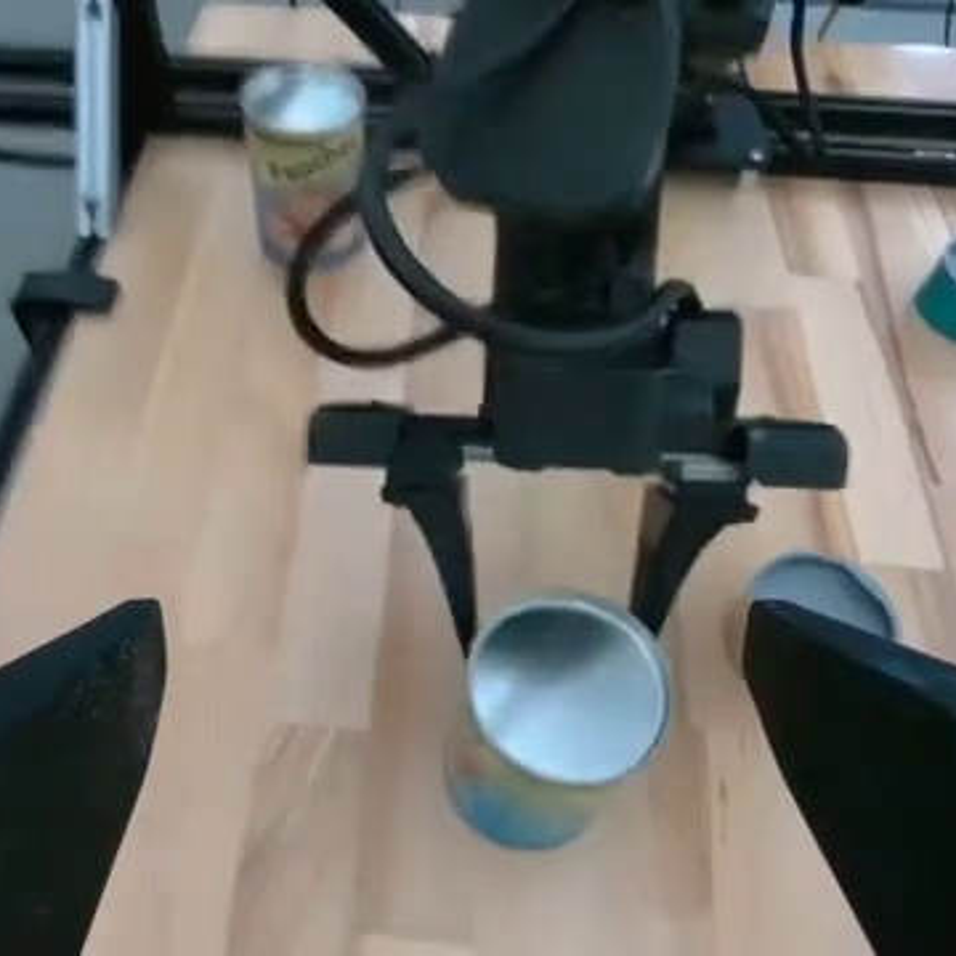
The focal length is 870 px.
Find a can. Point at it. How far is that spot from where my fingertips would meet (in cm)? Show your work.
Where the fingertips would meet: at (474, 633), depth ≈ 10.9 cm
Can: at (566, 673), depth ≈ 28.4 cm
Forward = object depth − fingertip depth = 28.4 − 10.9 = 17.5 cm
Right of the fingertips ≈ 4.8 cm
Down from the fingertips ≈ 4.3 cm
Straight-line distance = √(forward² + right² + down²) = √(17.5² + 4.8² + 4.3²) = 18.6 cm
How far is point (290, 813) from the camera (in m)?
0.354
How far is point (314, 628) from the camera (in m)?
0.400
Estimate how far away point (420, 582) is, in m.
0.415
